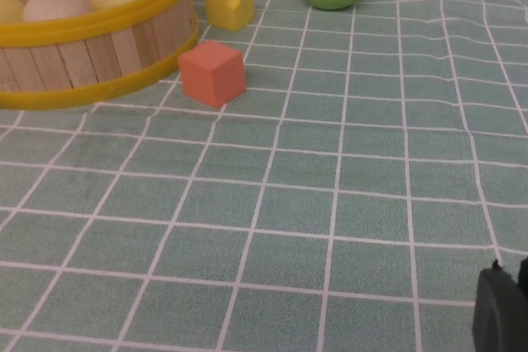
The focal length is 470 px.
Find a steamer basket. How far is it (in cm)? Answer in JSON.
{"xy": [64, 63], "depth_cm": 33.2}
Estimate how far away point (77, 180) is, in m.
0.289
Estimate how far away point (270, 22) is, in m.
0.475
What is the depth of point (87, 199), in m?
0.277
